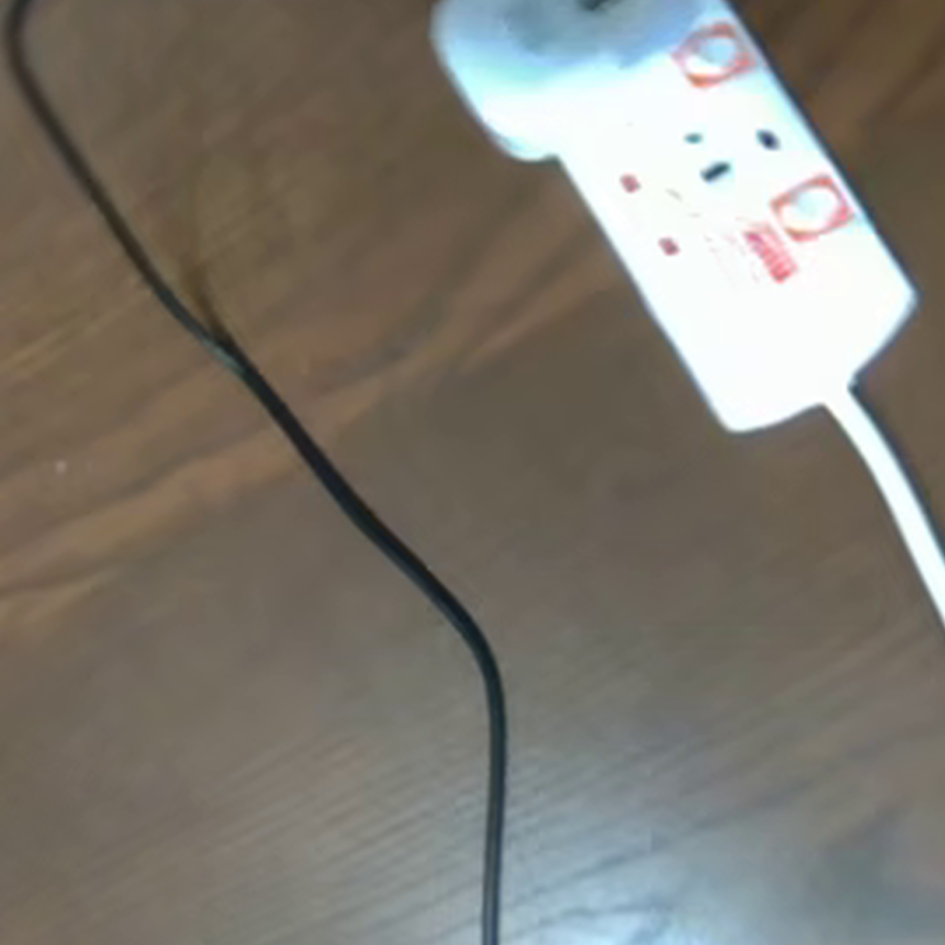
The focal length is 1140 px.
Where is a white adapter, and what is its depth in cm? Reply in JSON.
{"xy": [610, 68], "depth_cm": 30.7}
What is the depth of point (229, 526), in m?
0.388
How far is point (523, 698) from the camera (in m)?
0.364
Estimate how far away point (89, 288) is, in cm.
40.2
